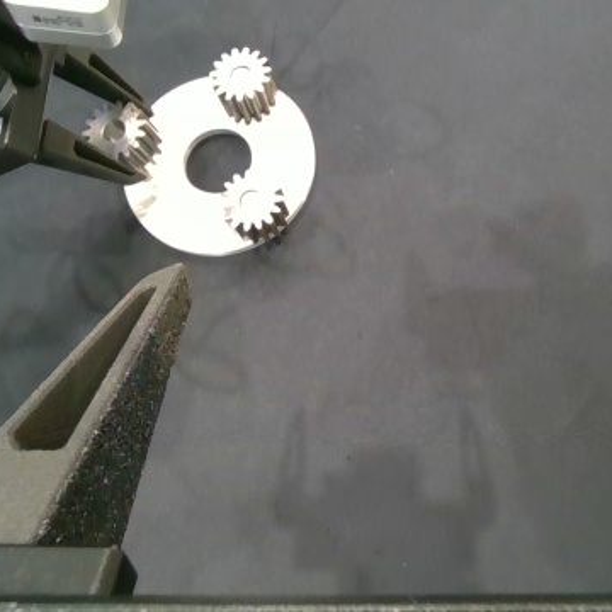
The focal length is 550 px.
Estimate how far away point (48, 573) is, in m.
0.06
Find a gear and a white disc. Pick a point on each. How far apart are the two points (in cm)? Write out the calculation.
Gear: pixel (243, 82), depth ≈ 36.8 cm
White disc: pixel (179, 211), depth ≈ 38.3 cm
Offset in the image plane ≈ 9.7 cm
Depth offset = 38.3 - 36.8 = 1.5 cm
Total distance = √(offset in the image plane² + depth offset²) = √(9.7² + 1.5²) = 9.8 cm
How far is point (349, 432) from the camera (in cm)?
34.8
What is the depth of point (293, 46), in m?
0.41
